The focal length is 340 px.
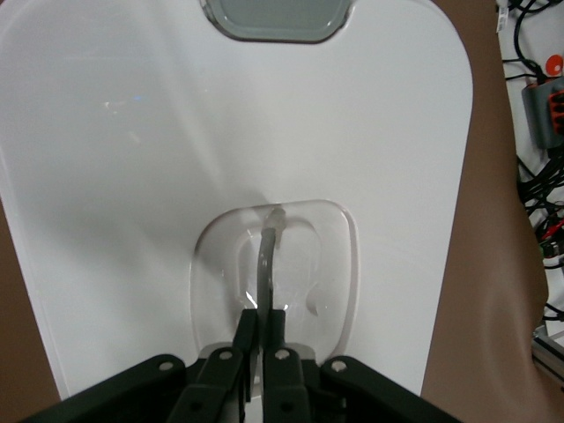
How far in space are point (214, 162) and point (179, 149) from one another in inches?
0.77

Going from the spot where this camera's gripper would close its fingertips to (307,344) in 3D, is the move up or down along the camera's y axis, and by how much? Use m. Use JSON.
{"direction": "down", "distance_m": 0.022}

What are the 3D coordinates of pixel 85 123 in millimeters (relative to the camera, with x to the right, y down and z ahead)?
(-94, -43, 160)

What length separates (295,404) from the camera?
87mm

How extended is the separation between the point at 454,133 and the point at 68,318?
0.239 m

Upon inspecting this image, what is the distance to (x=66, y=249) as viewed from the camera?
0.173m

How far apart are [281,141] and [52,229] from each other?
125 mm

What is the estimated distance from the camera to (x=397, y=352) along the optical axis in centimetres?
24.0

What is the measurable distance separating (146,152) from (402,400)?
0.155 metres

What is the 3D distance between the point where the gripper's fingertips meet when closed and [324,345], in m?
0.076

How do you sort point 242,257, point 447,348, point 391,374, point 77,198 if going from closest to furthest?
point 77,198 → point 242,257 → point 391,374 → point 447,348

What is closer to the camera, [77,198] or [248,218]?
[77,198]

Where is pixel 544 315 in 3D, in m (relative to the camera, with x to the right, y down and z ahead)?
(0.446, 0.173, 0.581)

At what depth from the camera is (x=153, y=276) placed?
195 millimetres

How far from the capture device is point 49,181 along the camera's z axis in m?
0.161

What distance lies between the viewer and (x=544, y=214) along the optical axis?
545 millimetres

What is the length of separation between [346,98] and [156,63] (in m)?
0.098

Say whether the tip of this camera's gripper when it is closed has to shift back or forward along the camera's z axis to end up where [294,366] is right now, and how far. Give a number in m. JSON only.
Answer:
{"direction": "back", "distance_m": 0.053}

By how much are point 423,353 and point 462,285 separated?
0.341 meters

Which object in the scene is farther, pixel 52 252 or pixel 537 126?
pixel 537 126

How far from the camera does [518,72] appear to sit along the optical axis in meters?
0.479

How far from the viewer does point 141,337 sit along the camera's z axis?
196 millimetres

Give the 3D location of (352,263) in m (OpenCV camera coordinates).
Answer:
(0.044, 0.031, 0.221)

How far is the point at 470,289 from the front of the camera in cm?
53.8

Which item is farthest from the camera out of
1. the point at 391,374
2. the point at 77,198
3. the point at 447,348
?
the point at 447,348

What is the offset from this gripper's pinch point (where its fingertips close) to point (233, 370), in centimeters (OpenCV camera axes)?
(-0.6, -1.2, -5.4)

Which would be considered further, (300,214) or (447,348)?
(447,348)
